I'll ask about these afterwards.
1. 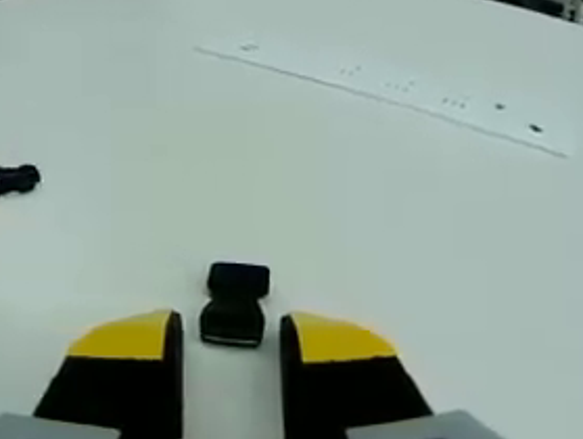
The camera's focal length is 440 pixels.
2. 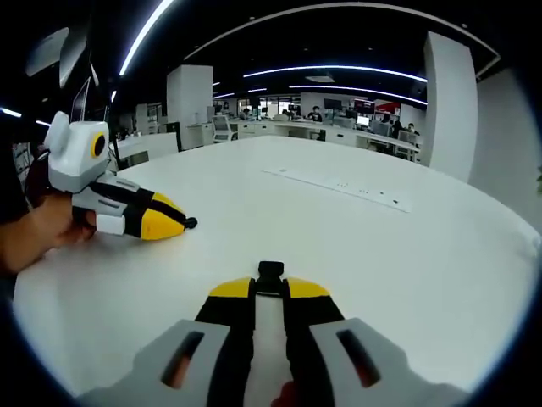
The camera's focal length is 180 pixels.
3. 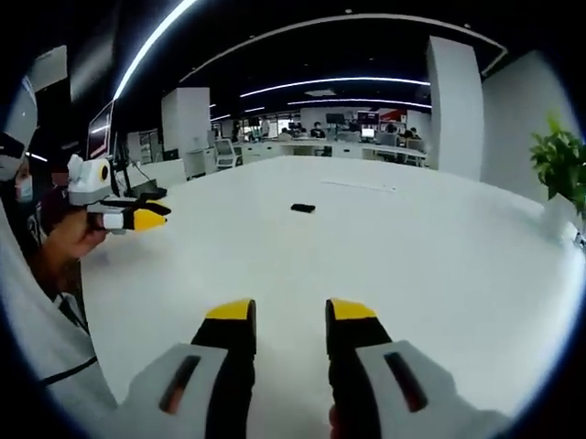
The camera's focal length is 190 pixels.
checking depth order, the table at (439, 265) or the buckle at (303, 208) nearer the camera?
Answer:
Looks like the table.
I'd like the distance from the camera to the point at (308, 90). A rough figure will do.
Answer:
Maybe 481 centimeters.
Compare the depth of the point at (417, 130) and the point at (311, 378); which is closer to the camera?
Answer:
It looks like the point at (311, 378) is nearer.
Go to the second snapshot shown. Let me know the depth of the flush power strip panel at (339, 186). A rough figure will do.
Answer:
Close to 30 centimeters.
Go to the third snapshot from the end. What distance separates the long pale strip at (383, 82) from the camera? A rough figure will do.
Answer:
Maybe 30 centimeters.
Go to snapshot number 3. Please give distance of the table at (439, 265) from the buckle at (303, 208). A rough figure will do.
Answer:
The distance is about 26 centimeters.
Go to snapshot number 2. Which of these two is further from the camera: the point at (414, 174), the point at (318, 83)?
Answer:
The point at (318, 83) is more distant.
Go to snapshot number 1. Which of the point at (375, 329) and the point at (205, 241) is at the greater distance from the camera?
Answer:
The point at (205, 241), it's more distant.
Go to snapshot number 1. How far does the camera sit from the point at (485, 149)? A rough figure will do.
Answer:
It's about 24 centimeters away.
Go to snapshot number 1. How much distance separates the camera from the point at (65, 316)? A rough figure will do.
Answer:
Approximately 13 centimeters.
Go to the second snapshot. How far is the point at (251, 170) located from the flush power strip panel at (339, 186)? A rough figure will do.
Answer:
That's roughly 19 centimeters.
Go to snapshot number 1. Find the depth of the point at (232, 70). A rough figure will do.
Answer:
30 centimeters, roughly.
